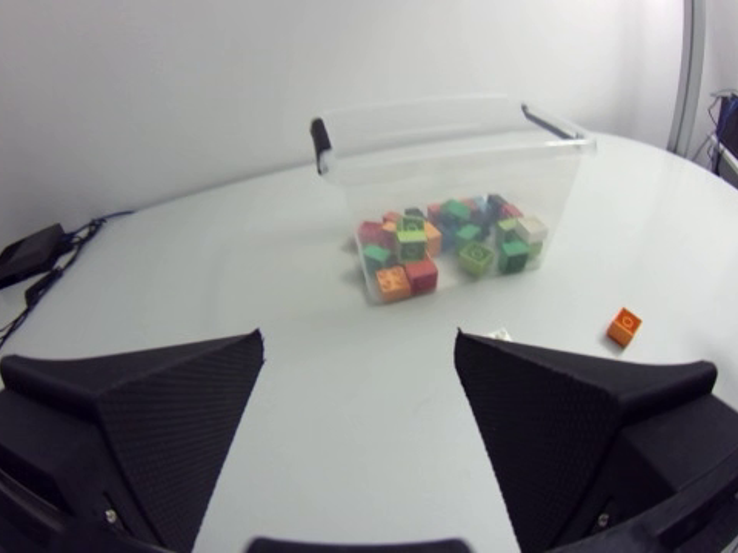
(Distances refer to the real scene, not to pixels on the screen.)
Measured point to point, point (392,220) and point (337,438) are 20 cm apart.
Relative to the camera, point (191,410) sits at a depth of 7 cm.
In camera coordinates, point (561,271) has a depth of 40 cm.
From the viewpoint of this photo, point (274,49) is 54 cm away.
In this image, the depth of point (385,100) is roughly 66 cm.
Along the camera's viewing axis, point (392,220) is 31 cm out.
